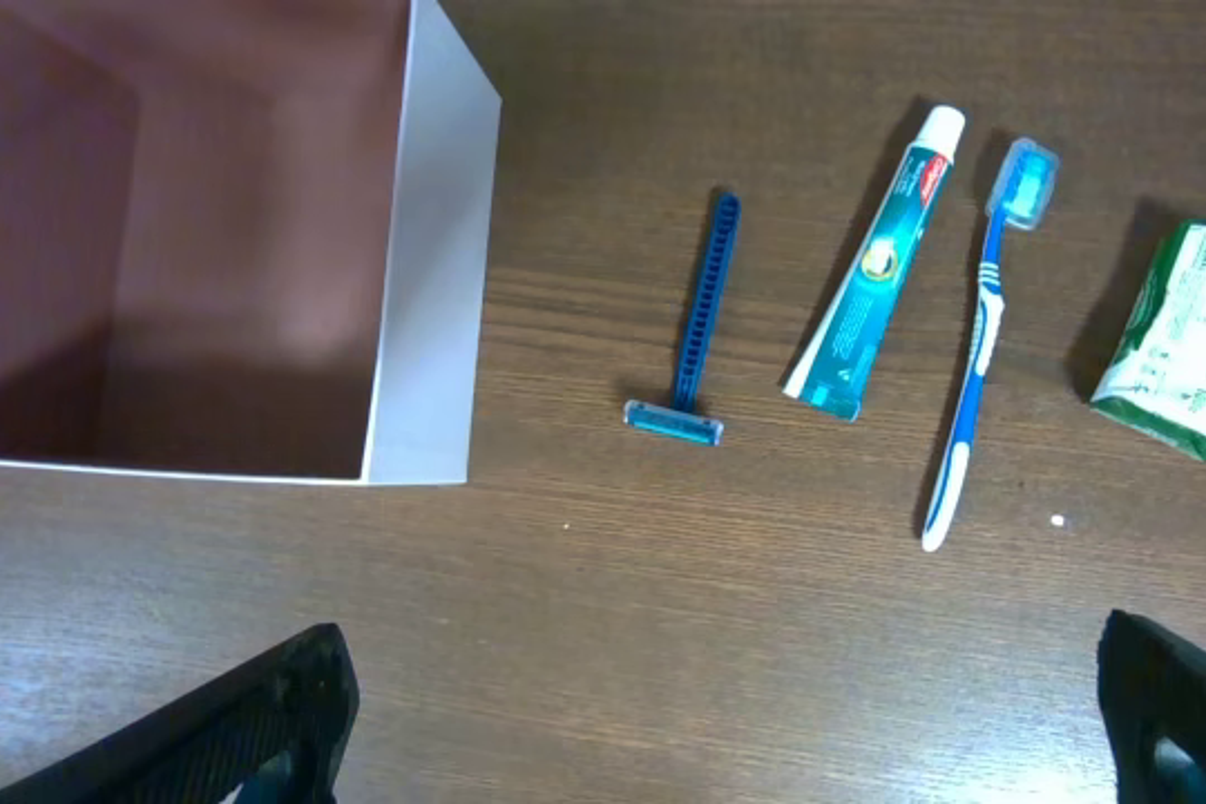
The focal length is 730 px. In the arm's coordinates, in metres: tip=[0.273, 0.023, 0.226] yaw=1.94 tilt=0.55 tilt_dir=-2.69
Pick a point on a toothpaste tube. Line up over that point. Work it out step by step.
Toothpaste tube: pixel (827, 380)
Where the gripper would land: (729, 540)
Error right in the image ≈ 0.044 m
Error up in the image ≈ 0.071 m
Image right, in the arm's axes = (cos(yaw), sin(yaw)) = (cos(1.94), sin(1.94)) = (-0.361, 0.933)
Image up, in the arm's axes = (-sin(yaw), cos(yaw)) = (-0.933, -0.361)
Move = error right × image right + error up × image up = 0.044 × (-0.361, 0.933) + 0.071 × (-0.933, -0.361) = (-0.082, 0.015) m
New position = tip + move = (0.273, 0.023) + (-0.082, 0.015) = (0.191, 0.038) m
Length of the move = √((-0.082)² + 0.015²) = 0.083 m
Lined up to begin with (within 0.02 m)? 0.083 ≥ 0.02, so no
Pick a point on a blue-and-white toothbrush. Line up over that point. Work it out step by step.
Blue-and-white toothbrush: pixel (1015, 208)
Where the gripper would land: (729, 540)
Error right in the image ≈ 0.128 m
Error up in the image ≈ 0.148 m
Image right, in the arm's axes = (cos(yaw), sin(yaw)) = (cos(1.94), sin(1.94)) = (-0.361, 0.933)
Image up, in the arm's axes = (-sin(yaw), cos(yaw)) = (-0.933, -0.361)
Move = error right × image right + error up × image up = 0.128 × (-0.361, 0.933) + 0.148 × (-0.933, -0.361) = (-0.184, 0.066) m
New position = tip + move = (0.273, 0.023) + (-0.184, 0.066) = (0.089, 0.089) m
Length of the move = √((-0.184)² + 0.066²) = 0.195 m
Lined up to begin with (within 0.02 m)? 0.195 ≥ 0.02, so no
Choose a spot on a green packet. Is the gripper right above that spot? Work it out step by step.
Green packet: pixel (1184, 383)
Where the gripper would land: (729, 540)
Error right in the image ≈ 0.186 m
Error up in the image ≈ 0.067 m
Image right, in the arm's axes = (cos(yaw), sin(yaw)) = (cos(1.94), sin(1.94)) = (-0.361, 0.933)
Image up, in the arm's axes = (-sin(yaw), cos(yaw)) = (-0.933, -0.361)
Move = error right × image right + error up × image up = 0.186 × (-0.361, 0.933) + 0.067 × (-0.933, -0.361) = (-0.130, 0.149) m
New position = tip + move = (0.273, 0.023) + (-0.130, 0.149) = (0.143, 0.172) m
Length of the move = √((-0.130)² + 0.149²) = 0.198 m
Lined up (within 0.02 m)? 0.198 ≥ 0.02, so no
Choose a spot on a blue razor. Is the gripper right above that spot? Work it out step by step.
Blue razor: pixel (673, 420)
Where the gripper would land: (729, 540)
Error right in the image ≈ -0.026 m
Error up in the image ≈ 0.053 m
Image right, in the arm's axes = (cos(yaw), sin(yaw)) = (cos(1.94), sin(1.94)) = (-0.361, 0.933)
Image up, in the arm's axes = (-sin(yaw), cos(yaw)) = (-0.933, -0.361)
Move = error right × image right + error up × image up = -0.026 × (-0.361, 0.933) + 0.053 × (-0.933, -0.361) = (-0.040, -0.043) m
New position = tip + move = (0.273, 0.023) + (-0.040, -0.043) = (0.233, -0.020) m
Length of the move = √((-0.040)² + (-0.043)²) = 0.059 m
Lined up (within 0.02 m)? 0.059 ≥ 0.02, so no
